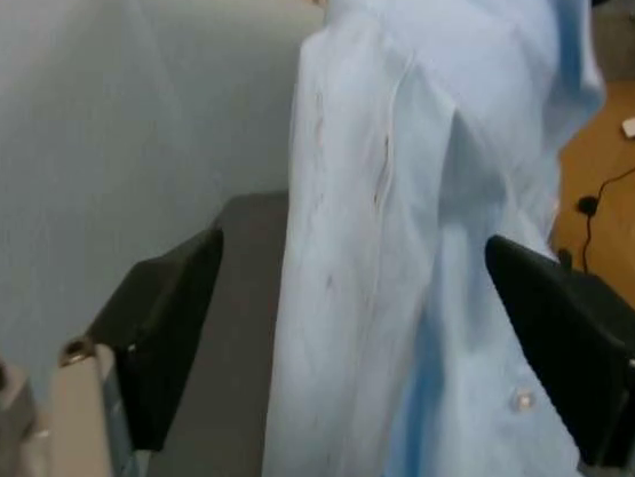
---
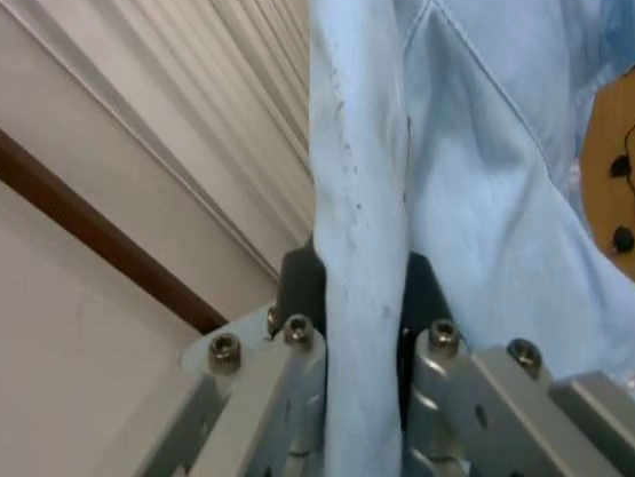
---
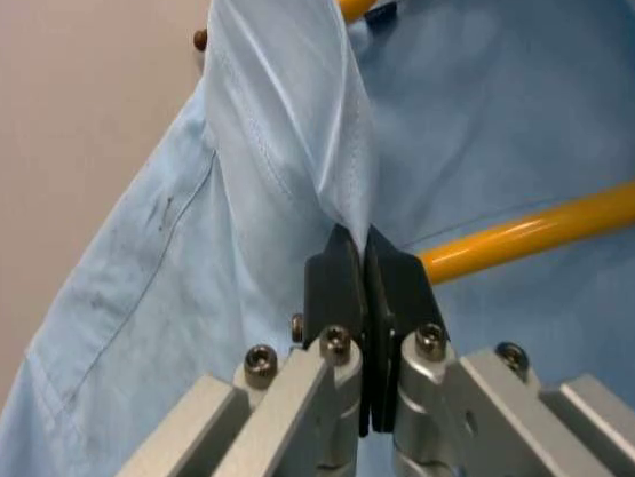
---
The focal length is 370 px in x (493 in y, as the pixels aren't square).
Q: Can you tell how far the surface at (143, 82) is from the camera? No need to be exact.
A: 26 inches from the camera.
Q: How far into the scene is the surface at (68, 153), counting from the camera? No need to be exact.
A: Looks like 21 inches.
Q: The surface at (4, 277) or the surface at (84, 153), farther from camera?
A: Looks like the surface at (84, 153).
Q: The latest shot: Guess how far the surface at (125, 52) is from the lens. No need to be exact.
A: The camera is 25 inches from the surface at (125, 52).
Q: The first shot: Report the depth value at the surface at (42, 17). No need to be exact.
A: Maybe 17 inches.
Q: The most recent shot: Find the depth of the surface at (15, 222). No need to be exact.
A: I'd estimate 19 inches.
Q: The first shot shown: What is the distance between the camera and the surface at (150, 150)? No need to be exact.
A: About 23 inches from the camera.
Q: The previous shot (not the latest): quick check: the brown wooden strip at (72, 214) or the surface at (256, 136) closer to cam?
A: The nearer one is the brown wooden strip at (72, 214).
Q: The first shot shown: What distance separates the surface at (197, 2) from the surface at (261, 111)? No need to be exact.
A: Somewhere around 6 inches.
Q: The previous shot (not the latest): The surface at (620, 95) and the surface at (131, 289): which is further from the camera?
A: The farther one is the surface at (620, 95).
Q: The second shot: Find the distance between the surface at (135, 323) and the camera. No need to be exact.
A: Roughly 28 inches.
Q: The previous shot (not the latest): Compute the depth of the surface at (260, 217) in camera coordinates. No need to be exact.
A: Roughly 51 inches.
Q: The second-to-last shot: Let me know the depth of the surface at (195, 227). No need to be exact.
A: 44 inches or so.
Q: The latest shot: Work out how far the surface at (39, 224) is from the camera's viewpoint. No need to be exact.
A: Somewhere near 20 inches.
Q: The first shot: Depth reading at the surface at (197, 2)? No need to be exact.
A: 22 inches, roughly.
